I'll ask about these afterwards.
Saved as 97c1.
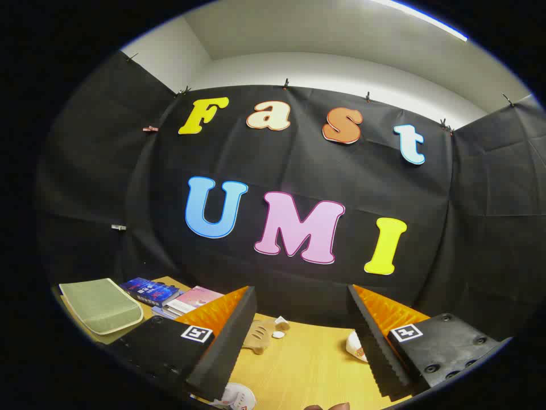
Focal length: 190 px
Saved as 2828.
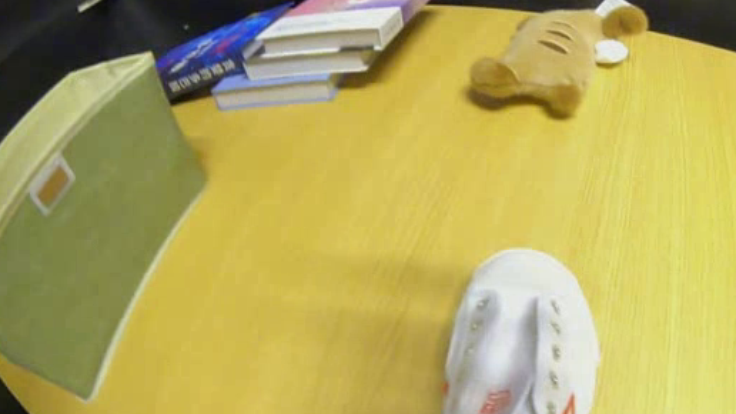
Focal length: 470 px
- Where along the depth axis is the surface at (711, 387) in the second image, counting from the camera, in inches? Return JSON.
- {"estimate_in": 8.2}
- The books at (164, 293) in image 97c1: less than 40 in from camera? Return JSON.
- {"estimate": true}
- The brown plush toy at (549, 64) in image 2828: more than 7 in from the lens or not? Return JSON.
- {"estimate": true}
